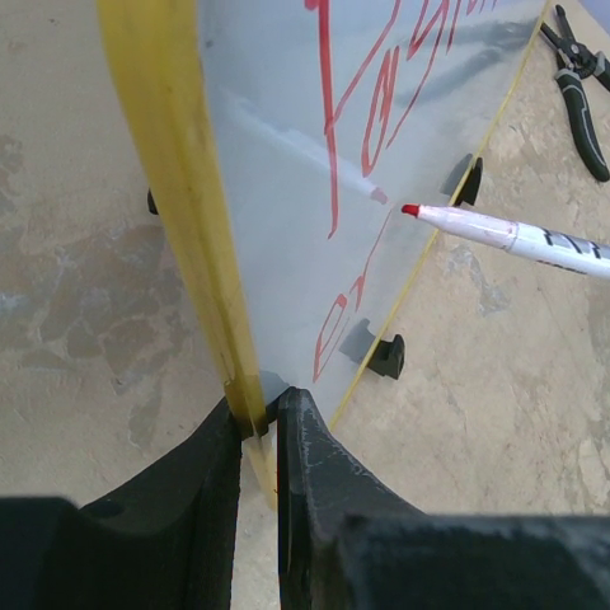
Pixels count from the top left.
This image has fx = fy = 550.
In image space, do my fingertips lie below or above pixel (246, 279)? below
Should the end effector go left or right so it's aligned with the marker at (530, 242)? right
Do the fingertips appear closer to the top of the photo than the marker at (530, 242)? no
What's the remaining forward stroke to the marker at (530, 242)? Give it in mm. 41 mm
